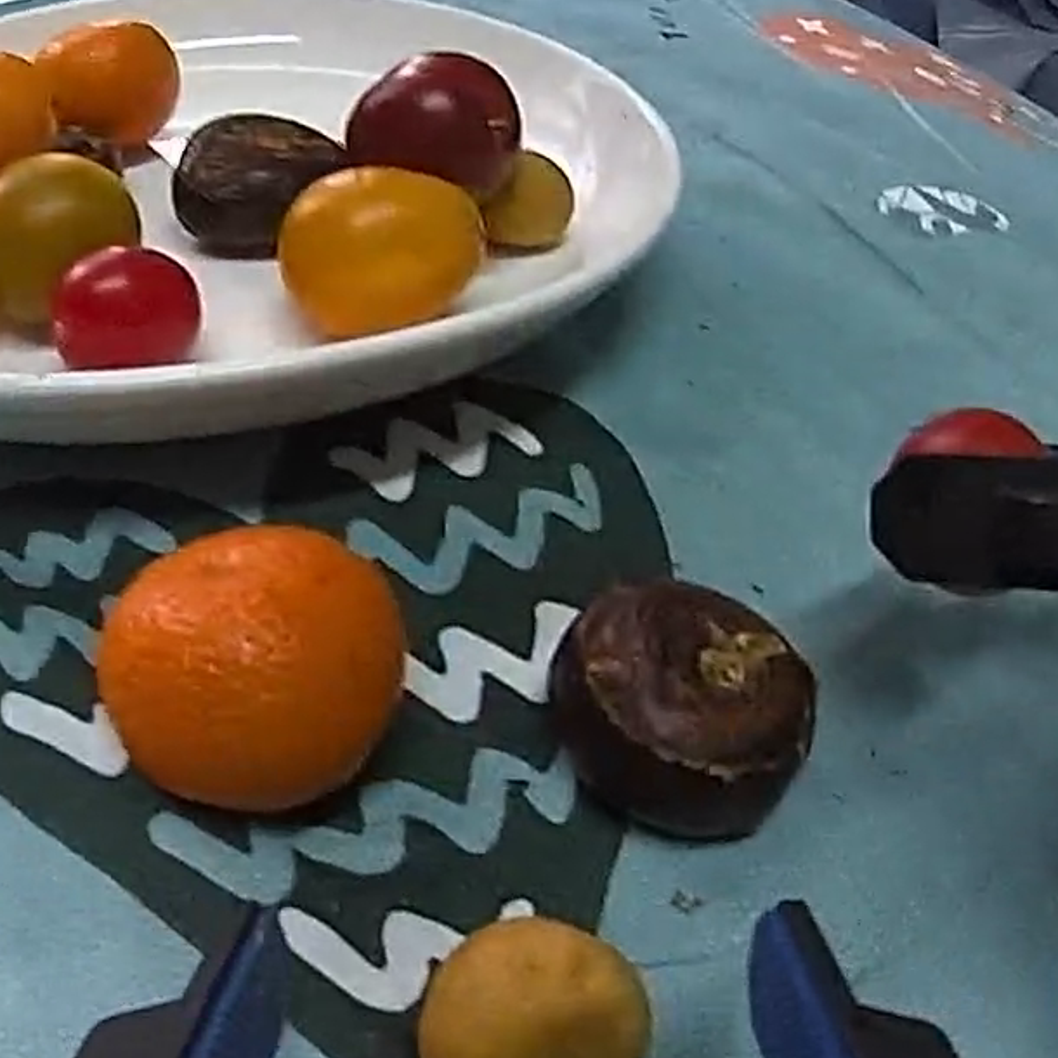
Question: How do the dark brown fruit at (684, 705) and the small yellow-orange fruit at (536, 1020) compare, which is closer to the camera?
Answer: It's the small yellow-orange fruit.

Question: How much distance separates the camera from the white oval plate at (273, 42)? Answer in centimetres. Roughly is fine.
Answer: The depth is 32 centimetres.

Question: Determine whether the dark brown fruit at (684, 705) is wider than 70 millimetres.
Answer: no

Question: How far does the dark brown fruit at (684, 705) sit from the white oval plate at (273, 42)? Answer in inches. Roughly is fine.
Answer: Approximately 12 inches.

